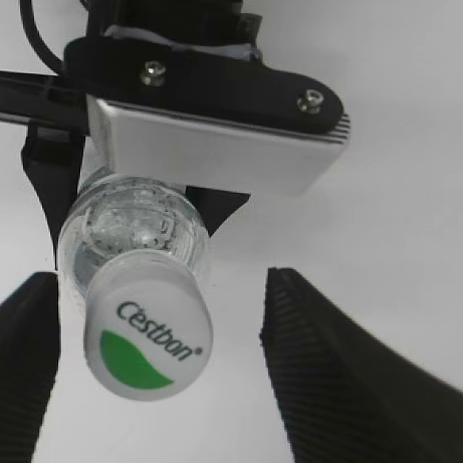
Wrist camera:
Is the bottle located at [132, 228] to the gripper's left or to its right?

left

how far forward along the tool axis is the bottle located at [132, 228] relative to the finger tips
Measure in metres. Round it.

approx. 0.05 m

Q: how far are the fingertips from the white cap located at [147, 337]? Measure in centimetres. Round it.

approx. 1 cm

